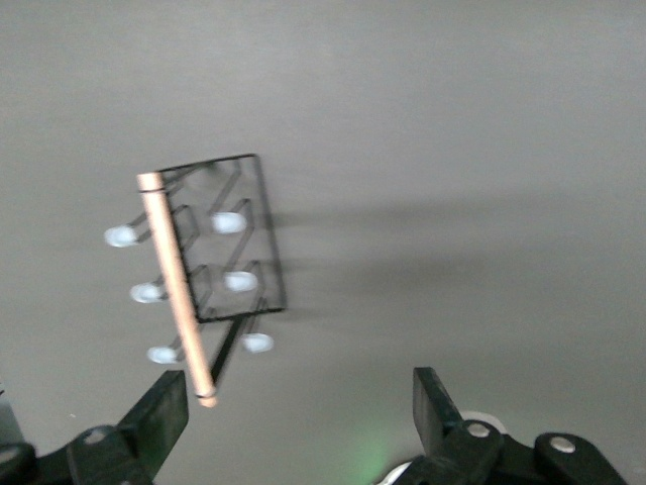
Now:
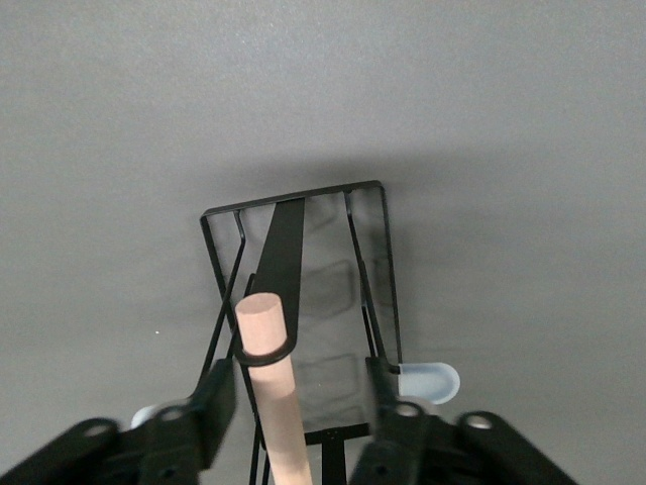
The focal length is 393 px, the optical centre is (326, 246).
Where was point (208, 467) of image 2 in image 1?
on the gripper
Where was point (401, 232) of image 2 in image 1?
[270, 184]
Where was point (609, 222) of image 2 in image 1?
[390, 179]
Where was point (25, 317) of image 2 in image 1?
[61, 232]
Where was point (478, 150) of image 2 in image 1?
[308, 136]
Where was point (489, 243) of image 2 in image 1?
[321, 190]
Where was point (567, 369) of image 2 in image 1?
[384, 274]
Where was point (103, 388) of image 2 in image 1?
[103, 279]
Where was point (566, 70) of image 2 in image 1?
[349, 93]
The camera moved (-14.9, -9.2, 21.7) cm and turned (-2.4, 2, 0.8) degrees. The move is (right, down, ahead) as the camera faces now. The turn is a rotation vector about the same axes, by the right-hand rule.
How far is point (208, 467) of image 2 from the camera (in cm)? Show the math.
In image 1: it moves with the camera, so can't triangulate
Estimated depth ≈ 11.9 cm
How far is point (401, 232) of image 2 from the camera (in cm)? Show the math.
In image 1: (270, 184)
Lens distortion: small
Corrected for the turn = (270, 184) rotated by (2.4, -2, -0.8) degrees = (254, 168)
Shift in x = 254 - 401 = -147 px
Pixels from centre = 254 - 326 = -72 px
Depth = (focal length × move right - pixels from centre × move ahead) / shift = (393 × (-14.9) - (-72) × 21.7) / (-147) = (-5855.7 - (-1562.4)) / (-147) = -4293.3 / (-147) = 29.2 cm
